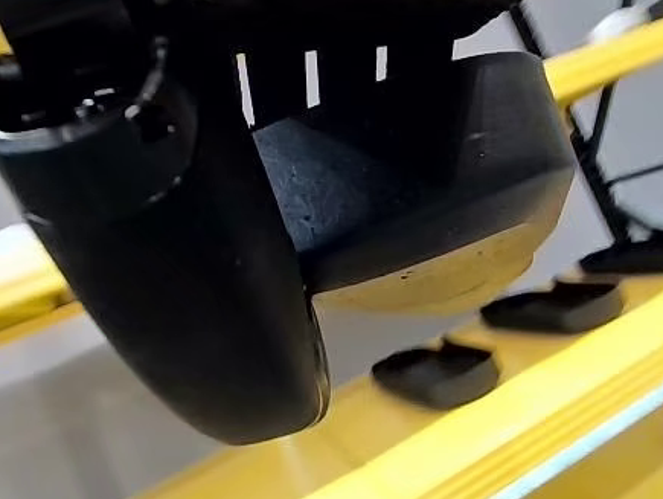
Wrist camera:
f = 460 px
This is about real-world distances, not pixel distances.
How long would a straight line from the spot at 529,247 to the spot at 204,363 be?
~70 mm
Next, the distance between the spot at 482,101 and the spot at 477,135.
~7 mm
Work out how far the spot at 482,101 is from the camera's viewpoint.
~87 mm
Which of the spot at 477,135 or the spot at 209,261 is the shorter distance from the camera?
The spot at 209,261
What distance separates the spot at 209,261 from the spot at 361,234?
~30 mm
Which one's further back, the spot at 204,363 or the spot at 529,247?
The spot at 529,247
